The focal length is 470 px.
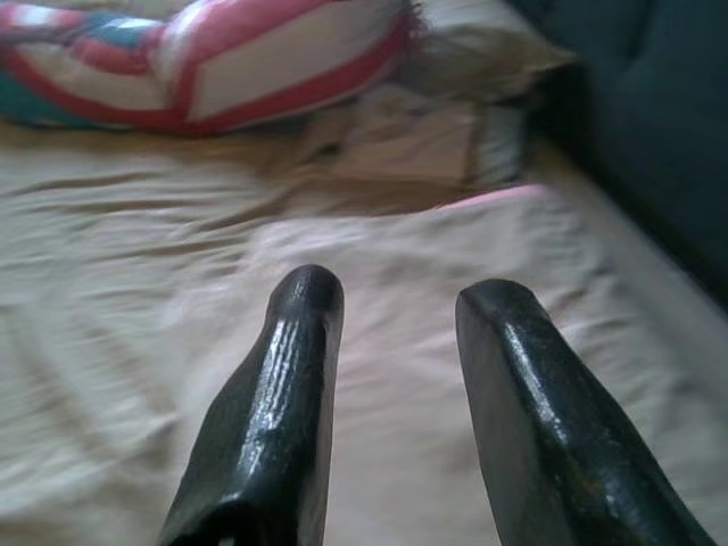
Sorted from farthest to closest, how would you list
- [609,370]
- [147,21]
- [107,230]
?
[147,21], [107,230], [609,370]

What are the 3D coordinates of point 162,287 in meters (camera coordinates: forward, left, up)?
(0.509, 0.227, -0.017)

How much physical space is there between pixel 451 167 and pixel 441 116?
85 mm

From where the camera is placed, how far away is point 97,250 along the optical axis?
0.55 metres

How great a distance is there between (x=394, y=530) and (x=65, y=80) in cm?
80.7

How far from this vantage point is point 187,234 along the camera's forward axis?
0.58 meters

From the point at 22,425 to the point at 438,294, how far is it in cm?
35.6

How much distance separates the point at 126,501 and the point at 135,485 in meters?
0.01

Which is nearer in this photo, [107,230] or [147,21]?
[107,230]

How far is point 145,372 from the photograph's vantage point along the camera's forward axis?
1.371 ft

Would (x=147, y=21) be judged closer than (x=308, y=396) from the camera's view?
No

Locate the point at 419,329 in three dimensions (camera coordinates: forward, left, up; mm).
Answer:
(333, -36, -41)

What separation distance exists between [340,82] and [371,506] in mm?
533

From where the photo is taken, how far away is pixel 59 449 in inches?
14.09

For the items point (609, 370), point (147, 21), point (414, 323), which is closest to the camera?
point (609, 370)

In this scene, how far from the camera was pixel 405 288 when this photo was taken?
366 millimetres

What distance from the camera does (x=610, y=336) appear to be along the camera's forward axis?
31.0 centimetres

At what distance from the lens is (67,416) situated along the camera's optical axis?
384 millimetres

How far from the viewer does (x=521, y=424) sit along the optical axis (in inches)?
2.60

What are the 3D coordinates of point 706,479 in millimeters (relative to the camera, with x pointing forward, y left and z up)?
(238, -174, -107)

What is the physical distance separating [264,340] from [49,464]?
1.240 feet

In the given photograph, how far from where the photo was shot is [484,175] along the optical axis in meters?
0.67

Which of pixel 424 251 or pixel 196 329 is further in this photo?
pixel 196 329
